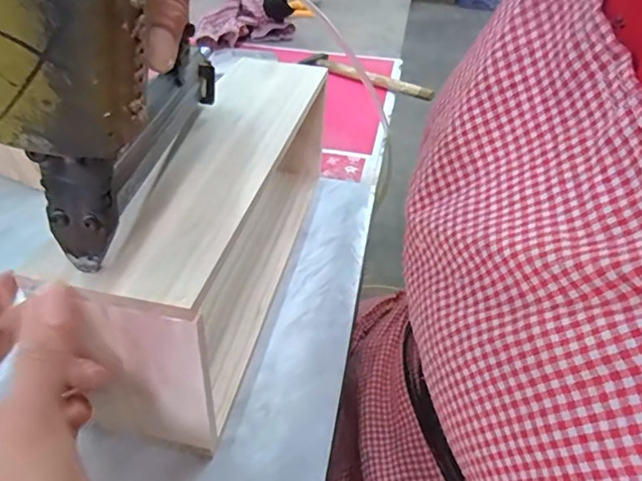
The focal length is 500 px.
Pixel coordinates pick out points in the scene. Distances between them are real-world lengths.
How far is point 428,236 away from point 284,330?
20.7 centimetres

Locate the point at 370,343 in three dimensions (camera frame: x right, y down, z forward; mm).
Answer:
(40, 83, 403)

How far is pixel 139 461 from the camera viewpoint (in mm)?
290

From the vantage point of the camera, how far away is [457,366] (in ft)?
0.561

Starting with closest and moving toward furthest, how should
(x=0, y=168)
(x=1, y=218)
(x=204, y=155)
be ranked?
1. (x=204, y=155)
2. (x=1, y=218)
3. (x=0, y=168)

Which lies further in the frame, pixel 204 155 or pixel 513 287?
pixel 204 155

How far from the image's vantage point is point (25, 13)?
0.148 meters

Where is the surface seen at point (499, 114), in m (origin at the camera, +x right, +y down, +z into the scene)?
(0.069, -0.049, 0.194)

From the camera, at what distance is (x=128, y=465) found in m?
0.287

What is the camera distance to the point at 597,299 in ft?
0.440

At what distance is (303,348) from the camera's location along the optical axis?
14.53 inches

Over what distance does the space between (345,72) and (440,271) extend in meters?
0.702

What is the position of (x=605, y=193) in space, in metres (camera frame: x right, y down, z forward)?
(0.083, -0.014, 0.146)

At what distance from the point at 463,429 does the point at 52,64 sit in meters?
0.181

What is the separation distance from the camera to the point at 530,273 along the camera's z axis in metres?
0.153

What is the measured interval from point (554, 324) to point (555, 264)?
0.017 meters

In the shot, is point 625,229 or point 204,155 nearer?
point 625,229

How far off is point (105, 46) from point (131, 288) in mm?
111

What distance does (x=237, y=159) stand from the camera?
1.098ft

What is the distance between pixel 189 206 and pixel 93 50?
5.34 inches

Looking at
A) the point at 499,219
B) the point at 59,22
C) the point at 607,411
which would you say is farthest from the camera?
the point at 499,219

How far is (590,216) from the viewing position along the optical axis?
0.483ft

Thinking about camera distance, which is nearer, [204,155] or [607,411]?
[607,411]
